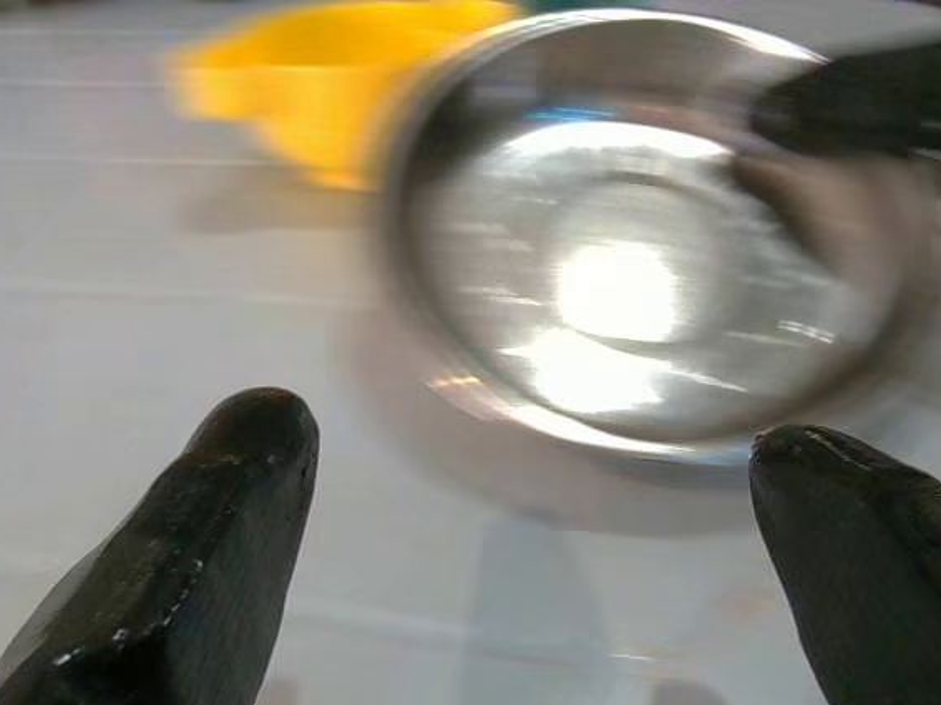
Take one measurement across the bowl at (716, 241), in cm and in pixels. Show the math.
Physical size ≈ 16.3 cm
Edge pixels: (381, 206), (931, 264)
Size in pixels = √((931 - 381)² + (264 - 206)²) = 553 px
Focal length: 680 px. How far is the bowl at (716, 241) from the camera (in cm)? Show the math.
Distance = focal length × physical size / size in pixels = 680 × 16.3 / 553 = 20.0 cm
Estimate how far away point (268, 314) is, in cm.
21.9
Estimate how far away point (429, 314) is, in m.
0.194
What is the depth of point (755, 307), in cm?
20.6
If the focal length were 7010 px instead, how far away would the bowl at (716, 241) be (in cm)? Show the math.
Distance = focal length × physical size / size in pixels = 7010 × 16.3 / 553 = 206.6 cm
